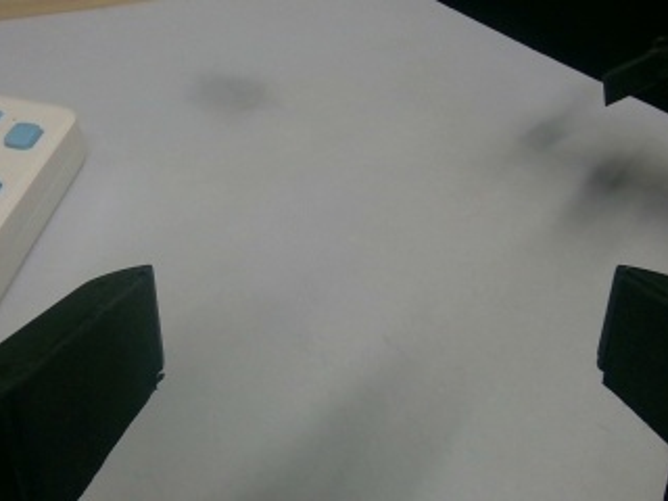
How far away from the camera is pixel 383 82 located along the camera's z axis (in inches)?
15.93

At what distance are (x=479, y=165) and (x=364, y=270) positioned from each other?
0.15 m

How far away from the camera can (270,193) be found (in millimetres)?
273

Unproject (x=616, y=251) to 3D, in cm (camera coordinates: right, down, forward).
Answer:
(19.6, 0.1, 31.1)

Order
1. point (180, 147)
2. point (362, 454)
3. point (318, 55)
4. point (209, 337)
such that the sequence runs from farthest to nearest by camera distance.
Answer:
point (318, 55)
point (180, 147)
point (209, 337)
point (362, 454)

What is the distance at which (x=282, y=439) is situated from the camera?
17.8 centimetres

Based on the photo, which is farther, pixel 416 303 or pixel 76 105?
pixel 76 105

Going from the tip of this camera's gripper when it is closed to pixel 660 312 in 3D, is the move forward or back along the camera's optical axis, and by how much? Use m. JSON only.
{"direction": "back", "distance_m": 0.041}

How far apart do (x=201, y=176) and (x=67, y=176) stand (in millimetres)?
70

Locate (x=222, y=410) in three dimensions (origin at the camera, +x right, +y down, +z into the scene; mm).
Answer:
(-45, 64, 181)

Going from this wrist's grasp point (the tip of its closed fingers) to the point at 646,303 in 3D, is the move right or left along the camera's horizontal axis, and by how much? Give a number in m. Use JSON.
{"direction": "right", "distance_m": 0.041}

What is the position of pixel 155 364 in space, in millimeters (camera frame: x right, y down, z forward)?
(-33, 21, 83)

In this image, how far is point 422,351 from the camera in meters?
0.22

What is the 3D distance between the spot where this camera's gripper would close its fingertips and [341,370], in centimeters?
10.4

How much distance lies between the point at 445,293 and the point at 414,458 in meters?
0.09

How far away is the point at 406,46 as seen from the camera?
47.0 centimetres

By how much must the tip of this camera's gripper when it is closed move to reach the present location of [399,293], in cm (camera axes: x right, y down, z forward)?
(2.4, 1.6, 12.9)

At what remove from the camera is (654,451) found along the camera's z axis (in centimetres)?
21.0

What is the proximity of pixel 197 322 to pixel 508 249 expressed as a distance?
0.638 ft

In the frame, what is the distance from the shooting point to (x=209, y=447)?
17.0cm

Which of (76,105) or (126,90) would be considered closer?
(76,105)

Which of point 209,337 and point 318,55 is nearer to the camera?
point 209,337

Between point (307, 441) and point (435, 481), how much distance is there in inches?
2.10

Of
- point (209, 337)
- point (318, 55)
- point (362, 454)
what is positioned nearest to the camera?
point (362, 454)

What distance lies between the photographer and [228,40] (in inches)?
15.46

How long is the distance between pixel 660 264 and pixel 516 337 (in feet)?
0.51

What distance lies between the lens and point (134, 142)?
277 millimetres
